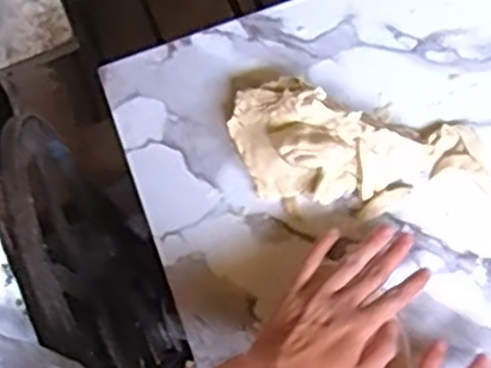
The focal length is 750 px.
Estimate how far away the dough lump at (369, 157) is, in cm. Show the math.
Endpoints: (233, 101), (482, 172)
True span ≈ 22.7 cm
Apparent span = sqrt((482 - 233)^2 + (172 - 101)^2) = 259 px
Distance = focal length * true span / apparent span = 750 * 22.7 / 259 = 65.7 cm
